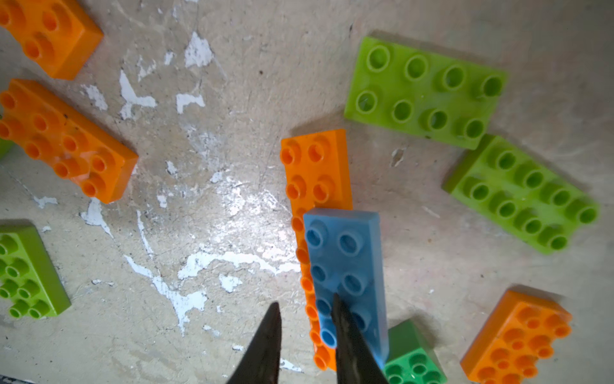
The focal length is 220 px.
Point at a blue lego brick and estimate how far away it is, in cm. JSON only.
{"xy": [342, 234], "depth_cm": 8.2}
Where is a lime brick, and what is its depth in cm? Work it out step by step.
Location: (419, 92)
Edges: (353, 76), (493, 112)
Apparent span = sqrt((493 - 353)**2 + (112 - 76)**2) = 145 px
Actual span ~ 6.3 cm
Distance = focal length * actual span / apparent span = 220 * 6.3 / 145 = 9.6 cm
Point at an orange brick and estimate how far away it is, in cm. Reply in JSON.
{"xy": [527, 320], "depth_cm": 12.2}
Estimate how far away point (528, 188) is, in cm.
10.0
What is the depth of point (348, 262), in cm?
8.7
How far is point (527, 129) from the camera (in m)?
0.10
